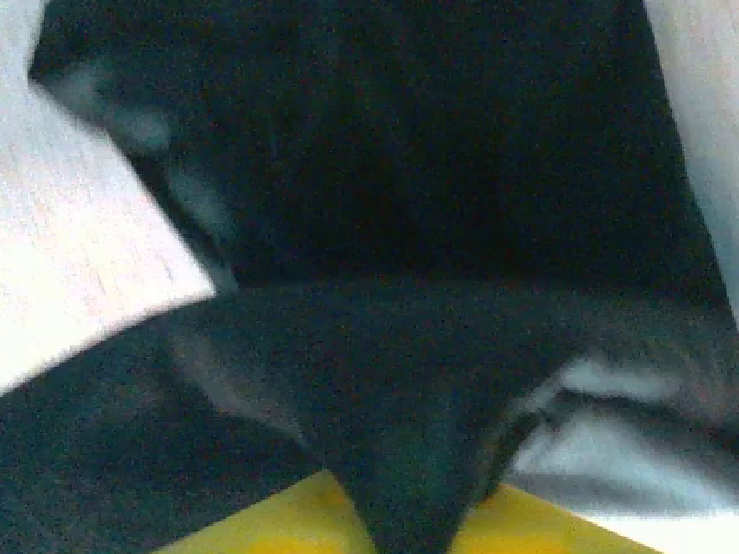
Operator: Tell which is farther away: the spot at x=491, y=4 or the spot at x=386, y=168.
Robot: The spot at x=386, y=168.
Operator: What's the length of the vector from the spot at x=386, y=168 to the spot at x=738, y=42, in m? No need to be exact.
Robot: Around 0.11 meters.
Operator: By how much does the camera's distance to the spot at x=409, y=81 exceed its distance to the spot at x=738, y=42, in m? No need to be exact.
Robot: Around 0.04 meters.
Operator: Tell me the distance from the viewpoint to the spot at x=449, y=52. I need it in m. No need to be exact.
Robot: Around 0.19 meters.
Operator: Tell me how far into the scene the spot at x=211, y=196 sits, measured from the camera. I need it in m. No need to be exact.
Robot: Around 0.26 meters.
